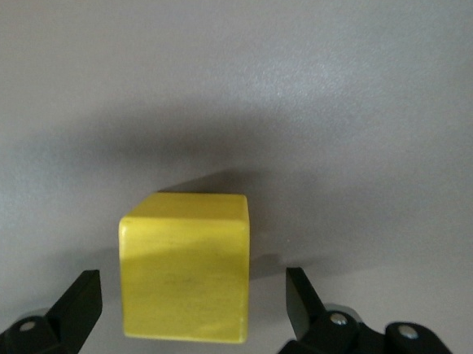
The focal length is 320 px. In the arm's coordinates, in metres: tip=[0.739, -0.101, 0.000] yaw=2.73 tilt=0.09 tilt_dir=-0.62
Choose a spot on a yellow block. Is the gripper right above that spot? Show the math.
Yellow block: pixel (184, 242)
Spot straight below the gripper: (193, 274)
Gap right in the image ≈ 0.002 m
Gap up in the image ≈ 0.029 m
Image right, in the arm's axes = (cos(yaw), sin(yaw)) = (cos(2.73), sin(2.73)) = (-0.916, 0.400)
Image up, in the arm's axes = (-sin(yaw), cos(yaw)) = (-0.400, -0.916)
Move = gap right × image right + gap up × image up = 0.002 × (-0.916, 0.400) + 0.029 × (-0.400, -0.916) = (-0.013, -0.026) m
Goal = tip + move = (0.739, -0.101) + (-0.013, -0.026) = (0.726, -0.127) m
Distance to move = √((-0.013)² + (-0.026)²) = 0.029 m
Lined up (within 0.02 m)? 0.029 ≥ 0.02, so no
